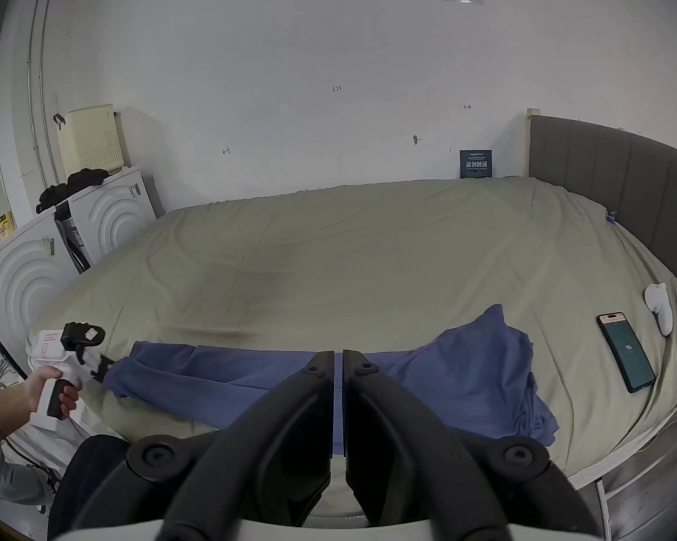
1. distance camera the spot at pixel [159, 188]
52.9 in
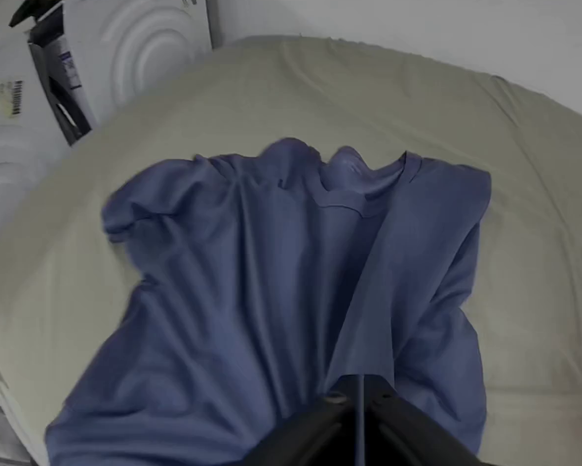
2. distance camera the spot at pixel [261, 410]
7.0 in
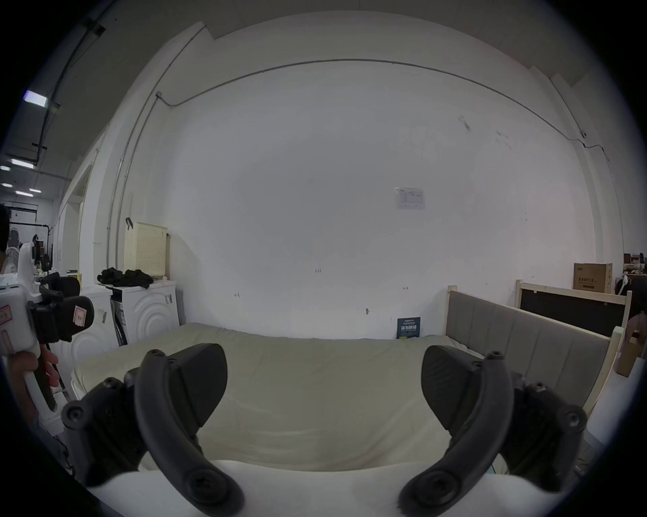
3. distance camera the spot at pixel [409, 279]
49.0 in
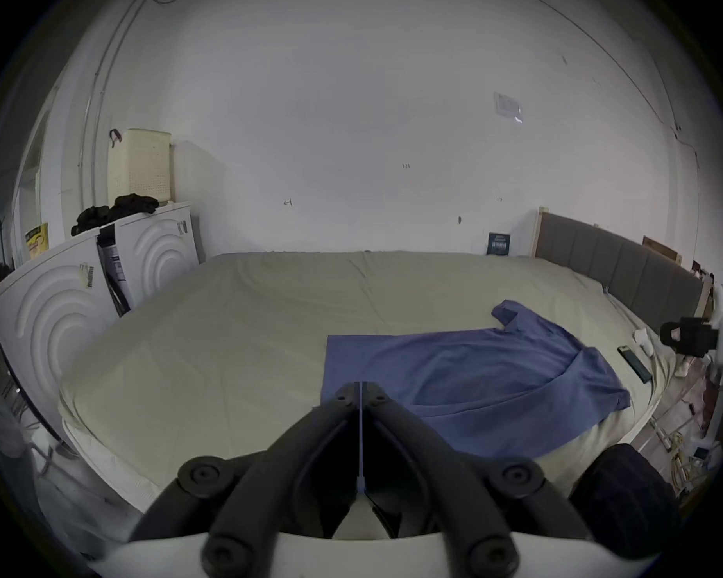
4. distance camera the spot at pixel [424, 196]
44.3 in
